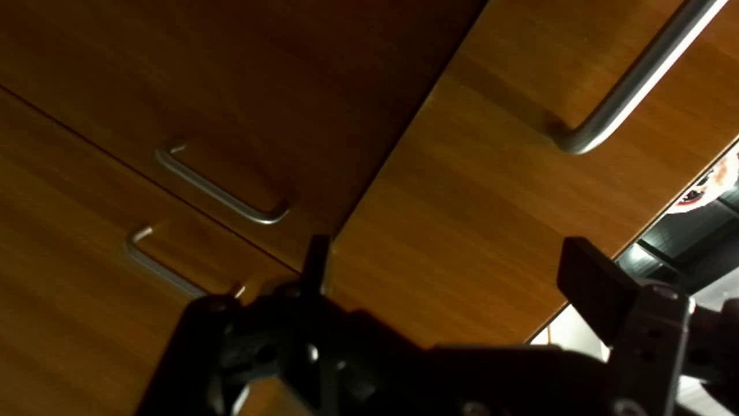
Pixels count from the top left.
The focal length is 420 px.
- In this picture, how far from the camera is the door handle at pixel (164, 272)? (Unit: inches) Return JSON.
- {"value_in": 13.6}
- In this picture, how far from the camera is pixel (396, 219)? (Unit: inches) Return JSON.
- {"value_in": 8.4}
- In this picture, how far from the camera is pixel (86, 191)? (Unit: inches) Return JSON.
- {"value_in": 14.3}
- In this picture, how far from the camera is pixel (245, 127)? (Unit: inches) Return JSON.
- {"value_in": 12.4}
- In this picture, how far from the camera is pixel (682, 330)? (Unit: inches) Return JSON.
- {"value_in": 3.7}
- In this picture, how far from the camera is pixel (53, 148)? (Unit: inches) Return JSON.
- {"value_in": 13.8}
